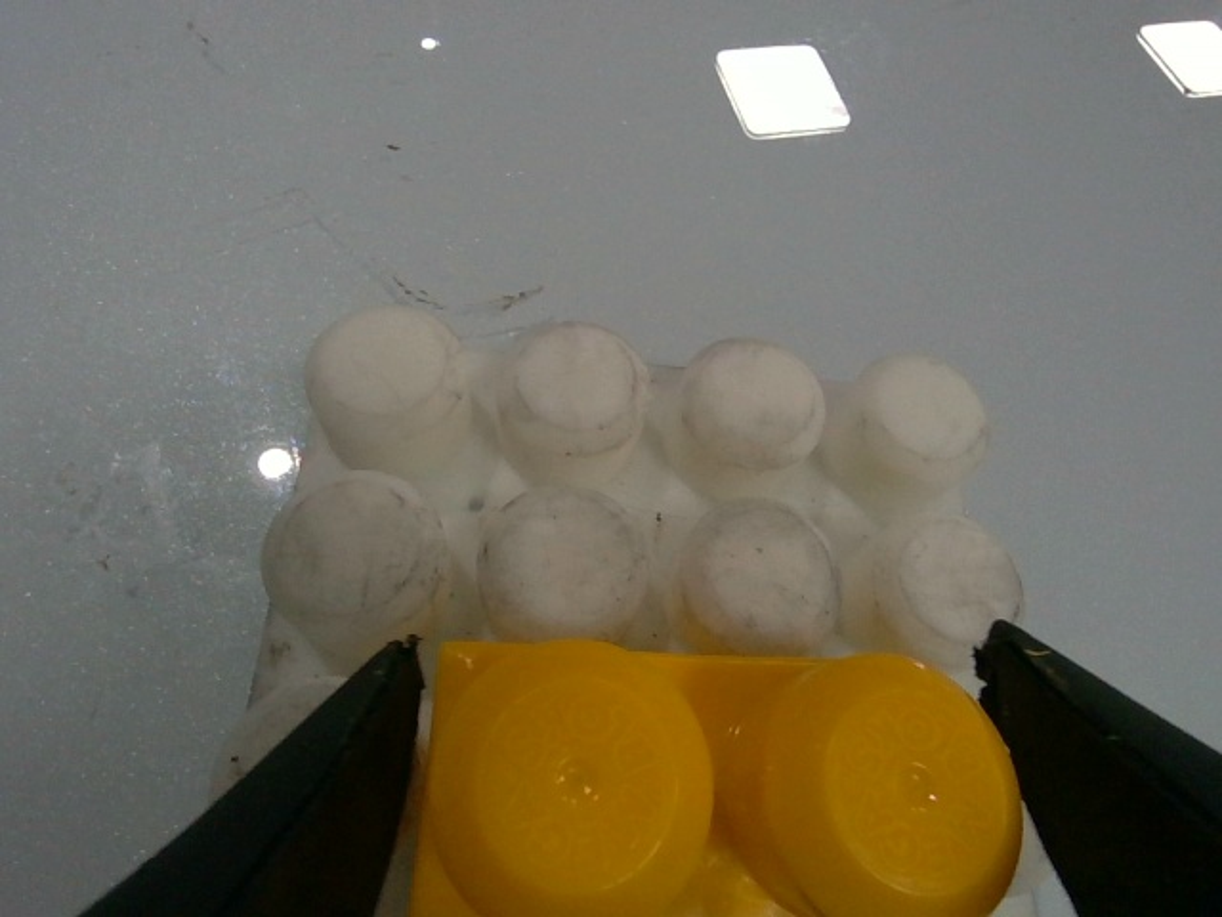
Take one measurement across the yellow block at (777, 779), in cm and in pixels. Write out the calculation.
Real span ~ 5.5 cm
Edge pixels: (426, 779), (1014, 779)
Span in the image = 1014 - 426 = 588 px
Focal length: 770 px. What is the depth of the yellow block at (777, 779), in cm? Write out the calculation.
Depth = focal length * real span / span in the image = 770 * 5.5 / 588 = 7.2 cm
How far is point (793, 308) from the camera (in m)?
0.182
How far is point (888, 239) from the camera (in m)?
0.196
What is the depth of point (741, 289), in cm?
18.3
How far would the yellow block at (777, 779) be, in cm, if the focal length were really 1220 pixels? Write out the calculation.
Depth = focal length * real span / span in the image = 1220 * 5.5 / 588 = 11.4 cm
